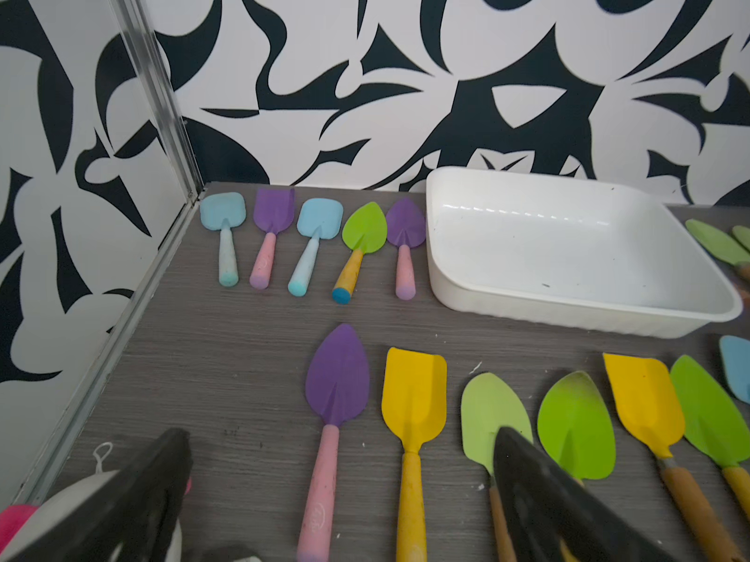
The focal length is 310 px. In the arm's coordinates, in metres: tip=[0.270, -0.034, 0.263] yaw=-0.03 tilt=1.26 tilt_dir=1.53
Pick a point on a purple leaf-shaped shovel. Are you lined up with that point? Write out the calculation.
Purple leaf-shaped shovel: at (339, 366)
Where the gripper would land, going straight down: (328, 545)
Offset right in the picture: about 0.012 m
Offset up in the picture: about 0.153 m
Picture right, in the arm's axes = (cos(yaw), sin(yaw)) = (cos(-0.03), sin(-0.03)) = (1.000, -0.030)
Picture up, in the arm's axes = (-sin(yaw), cos(yaw)) = (0.030, 1.000)
Move = offset right * picture right + offset up * picture up = 0.012 * (1.000, -0.030) + 0.153 * (0.030, 1.000) = (0.017, 0.153) m
Target = tip + move = (0.270, -0.034) + (0.017, 0.153) = (0.287, 0.119) m
Distance to move = sqrt(0.017^2 + 0.153^2) = 0.154 m
Lined up (within 0.02 m)? 0.154 >= 0.02, so no
